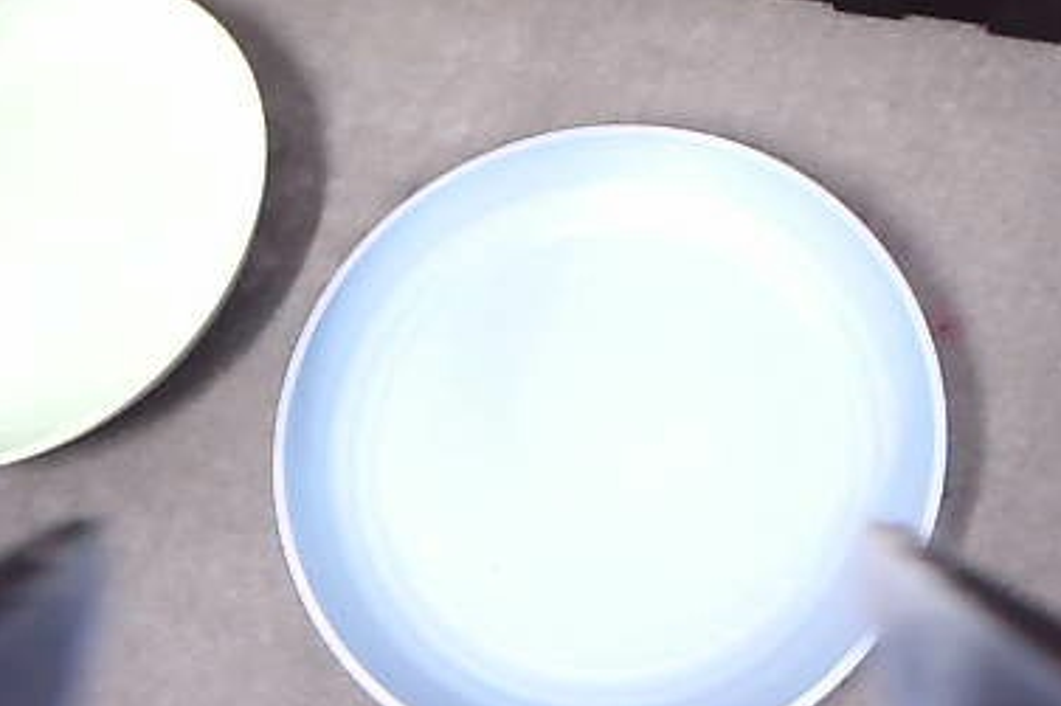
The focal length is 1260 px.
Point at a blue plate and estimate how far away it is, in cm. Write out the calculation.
Pixel: (612, 434)
Edges: (274, 454), (947, 454)
Apparent size = 947 - 274 = 673 px
Actual size ≈ 20.3 cm
Distance from the camera = focal length × actual size / apparent size = 1260 × 20.3 / 673 = 38.0 cm
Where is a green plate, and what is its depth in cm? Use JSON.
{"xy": [12, 212], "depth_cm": 49.2}
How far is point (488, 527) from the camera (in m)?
0.397
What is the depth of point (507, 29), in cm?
47.1
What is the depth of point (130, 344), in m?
0.456
